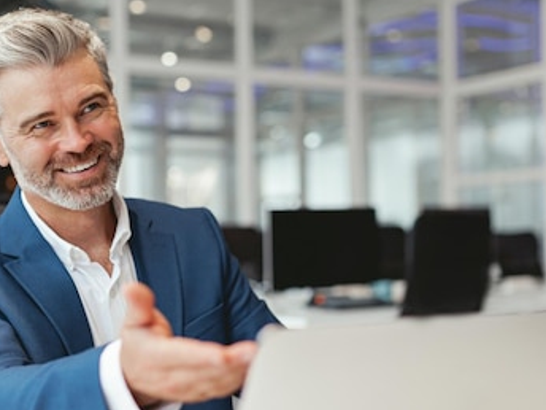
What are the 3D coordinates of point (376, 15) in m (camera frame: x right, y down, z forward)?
(1.04, -1.92, 9.18)

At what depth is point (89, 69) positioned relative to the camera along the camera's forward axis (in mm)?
1390

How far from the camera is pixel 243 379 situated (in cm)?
69

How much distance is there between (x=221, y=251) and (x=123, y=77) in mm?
6064

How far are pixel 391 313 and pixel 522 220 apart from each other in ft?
16.6

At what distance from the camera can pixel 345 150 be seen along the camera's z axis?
29.0 feet

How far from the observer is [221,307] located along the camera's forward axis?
152 cm

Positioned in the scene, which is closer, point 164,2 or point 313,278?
point 313,278

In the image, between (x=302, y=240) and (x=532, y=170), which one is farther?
(x=532, y=170)

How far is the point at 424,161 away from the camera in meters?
9.43

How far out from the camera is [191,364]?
0.72 metres

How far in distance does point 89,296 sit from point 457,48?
8.49 metres

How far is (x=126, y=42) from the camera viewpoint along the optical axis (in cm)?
744

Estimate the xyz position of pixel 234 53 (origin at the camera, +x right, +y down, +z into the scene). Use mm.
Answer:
(-362, -1387, 8161)

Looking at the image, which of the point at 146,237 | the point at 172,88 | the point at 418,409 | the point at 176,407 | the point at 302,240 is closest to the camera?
the point at 418,409

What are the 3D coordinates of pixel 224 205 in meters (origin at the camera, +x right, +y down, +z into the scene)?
(-0.45, 0.01, 8.17)

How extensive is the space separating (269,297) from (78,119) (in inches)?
123

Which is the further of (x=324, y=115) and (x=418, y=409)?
(x=324, y=115)

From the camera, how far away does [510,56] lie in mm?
8946

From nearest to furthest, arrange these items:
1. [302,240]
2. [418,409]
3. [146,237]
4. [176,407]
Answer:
[418,409], [176,407], [146,237], [302,240]

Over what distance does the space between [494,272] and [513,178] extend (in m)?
2.83

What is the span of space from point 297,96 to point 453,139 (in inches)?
73.9

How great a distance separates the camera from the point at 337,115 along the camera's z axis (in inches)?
348
